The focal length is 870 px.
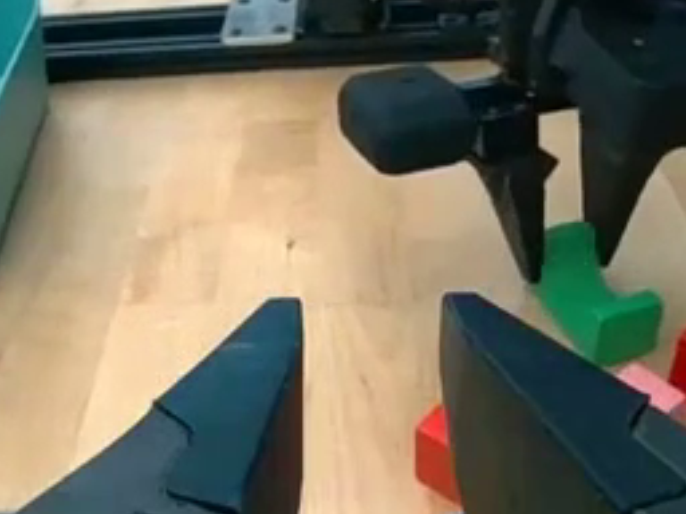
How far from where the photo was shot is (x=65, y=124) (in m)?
0.552

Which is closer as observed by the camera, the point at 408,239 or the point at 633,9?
the point at 633,9

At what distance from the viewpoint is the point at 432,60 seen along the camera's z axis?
58.9cm

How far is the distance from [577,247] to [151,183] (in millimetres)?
241

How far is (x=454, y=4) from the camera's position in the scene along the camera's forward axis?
23.71 inches

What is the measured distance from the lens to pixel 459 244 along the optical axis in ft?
1.437

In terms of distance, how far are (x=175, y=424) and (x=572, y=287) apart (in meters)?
0.326

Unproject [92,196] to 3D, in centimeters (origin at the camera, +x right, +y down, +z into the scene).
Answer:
(-14.4, -3.5, 48.8)

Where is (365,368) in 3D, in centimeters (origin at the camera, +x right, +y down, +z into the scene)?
(0.9, 4.7, 37.8)

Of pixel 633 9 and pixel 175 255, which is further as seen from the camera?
pixel 175 255

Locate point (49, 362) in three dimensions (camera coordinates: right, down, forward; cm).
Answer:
(-13.3, 4.7, 38.8)

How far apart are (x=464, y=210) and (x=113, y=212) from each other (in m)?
0.191

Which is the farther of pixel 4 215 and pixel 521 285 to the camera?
pixel 4 215

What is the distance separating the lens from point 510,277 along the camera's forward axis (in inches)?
16.48

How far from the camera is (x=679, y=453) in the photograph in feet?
0.226

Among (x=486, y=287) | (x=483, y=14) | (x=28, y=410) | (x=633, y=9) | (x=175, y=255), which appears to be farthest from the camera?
(x=483, y=14)

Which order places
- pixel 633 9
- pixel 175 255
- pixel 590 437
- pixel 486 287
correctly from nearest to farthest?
pixel 590 437 < pixel 633 9 < pixel 486 287 < pixel 175 255

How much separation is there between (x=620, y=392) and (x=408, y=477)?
0.864 ft

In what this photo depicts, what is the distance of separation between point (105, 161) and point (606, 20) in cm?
31.7

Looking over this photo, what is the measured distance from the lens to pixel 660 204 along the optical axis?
455 millimetres

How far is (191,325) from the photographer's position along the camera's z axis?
1.320ft

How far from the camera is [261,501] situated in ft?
0.224

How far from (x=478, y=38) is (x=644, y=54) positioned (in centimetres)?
30.2
